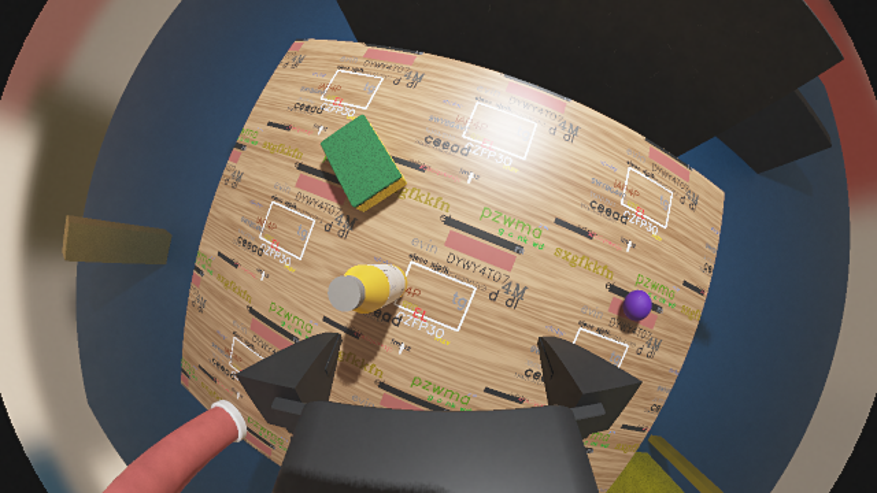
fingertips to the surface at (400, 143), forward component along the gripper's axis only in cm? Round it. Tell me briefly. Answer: 31 centimetres or so.
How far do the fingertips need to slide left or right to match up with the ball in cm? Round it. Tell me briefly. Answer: From here, 26 centimetres to the right.
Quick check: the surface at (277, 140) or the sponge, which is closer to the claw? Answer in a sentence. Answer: It's the sponge.
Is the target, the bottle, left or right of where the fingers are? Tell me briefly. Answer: left
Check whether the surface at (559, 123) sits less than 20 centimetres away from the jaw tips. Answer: no
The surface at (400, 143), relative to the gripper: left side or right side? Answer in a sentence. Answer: I'm going with left.
